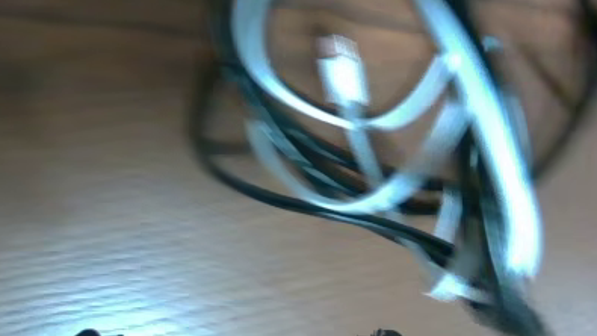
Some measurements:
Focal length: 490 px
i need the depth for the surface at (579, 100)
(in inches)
9.5 in
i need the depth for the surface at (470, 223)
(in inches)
8.6 in
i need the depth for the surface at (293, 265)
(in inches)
7.2 in
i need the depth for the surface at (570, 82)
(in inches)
9.3 in
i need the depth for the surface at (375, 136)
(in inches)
7.7 in
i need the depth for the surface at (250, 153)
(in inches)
6.8 in
